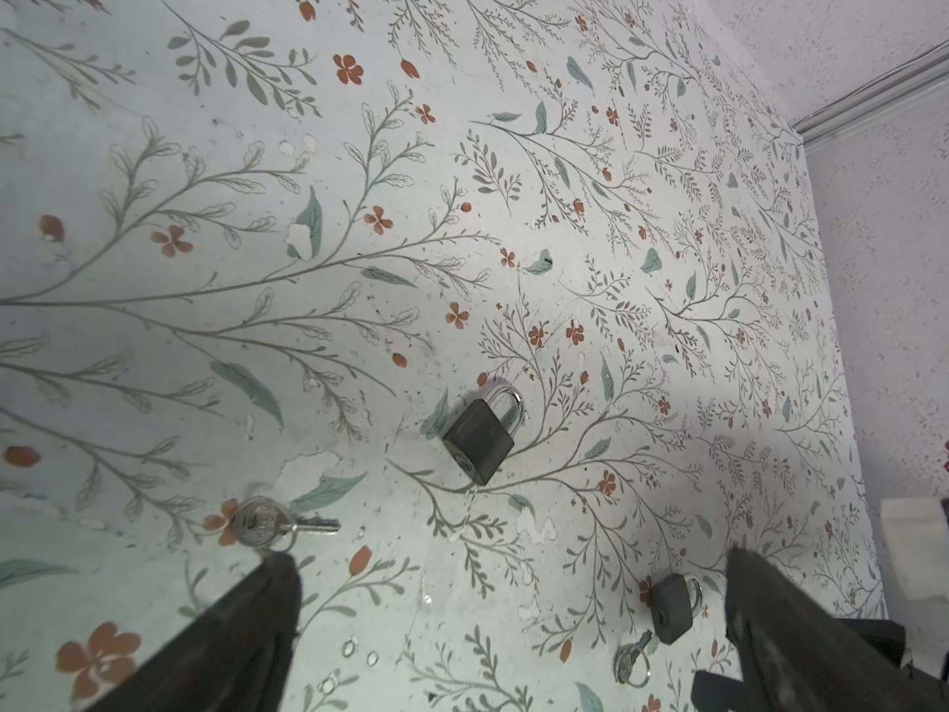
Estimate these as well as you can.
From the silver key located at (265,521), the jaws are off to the right as seen in the photo.
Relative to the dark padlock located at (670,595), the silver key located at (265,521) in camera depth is closer.
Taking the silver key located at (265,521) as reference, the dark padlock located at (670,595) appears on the right side in the photo.
